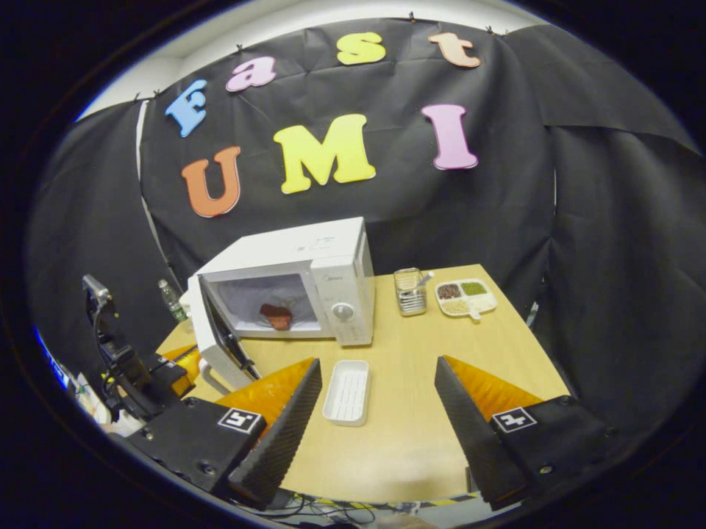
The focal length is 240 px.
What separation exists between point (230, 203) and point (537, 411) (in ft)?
3.536

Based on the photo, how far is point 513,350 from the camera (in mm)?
398

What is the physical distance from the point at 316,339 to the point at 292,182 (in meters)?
0.659

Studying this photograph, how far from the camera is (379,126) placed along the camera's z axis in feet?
2.368

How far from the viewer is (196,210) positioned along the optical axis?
2.849 ft

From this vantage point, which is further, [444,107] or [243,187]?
[243,187]

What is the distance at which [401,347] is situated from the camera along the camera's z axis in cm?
50.9

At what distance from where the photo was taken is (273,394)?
0.096 m

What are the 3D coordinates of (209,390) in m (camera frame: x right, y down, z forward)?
(-0.384, 0.361, 0.436)

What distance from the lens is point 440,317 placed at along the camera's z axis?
0.573m

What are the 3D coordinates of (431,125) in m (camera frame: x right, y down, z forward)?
(0.268, -0.577, 0.674)

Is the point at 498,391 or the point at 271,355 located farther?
the point at 271,355

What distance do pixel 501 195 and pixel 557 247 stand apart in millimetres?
361

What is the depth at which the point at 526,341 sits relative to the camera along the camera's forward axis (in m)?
0.405

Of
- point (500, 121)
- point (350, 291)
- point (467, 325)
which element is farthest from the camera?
point (500, 121)

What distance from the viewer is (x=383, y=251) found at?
3.008 feet

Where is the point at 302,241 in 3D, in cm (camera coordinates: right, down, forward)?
(-12.5, -6.5, 57.3)

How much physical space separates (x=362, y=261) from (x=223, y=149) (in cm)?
83.4

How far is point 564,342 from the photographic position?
2.175 ft

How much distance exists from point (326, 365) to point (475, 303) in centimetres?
42.9

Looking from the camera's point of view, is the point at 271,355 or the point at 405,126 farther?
the point at 405,126

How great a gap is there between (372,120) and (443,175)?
0.354 meters

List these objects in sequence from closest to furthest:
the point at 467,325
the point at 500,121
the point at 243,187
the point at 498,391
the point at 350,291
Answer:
the point at 498,391, the point at 350,291, the point at 467,325, the point at 500,121, the point at 243,187
